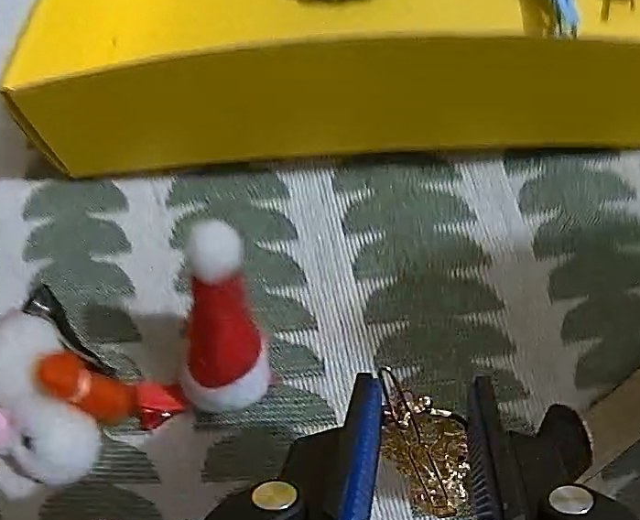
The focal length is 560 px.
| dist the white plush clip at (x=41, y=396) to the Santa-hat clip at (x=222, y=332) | 0.062 m. |
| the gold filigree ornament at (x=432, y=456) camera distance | 0.130 m. |
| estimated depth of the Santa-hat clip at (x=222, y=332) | 0.151 m. |
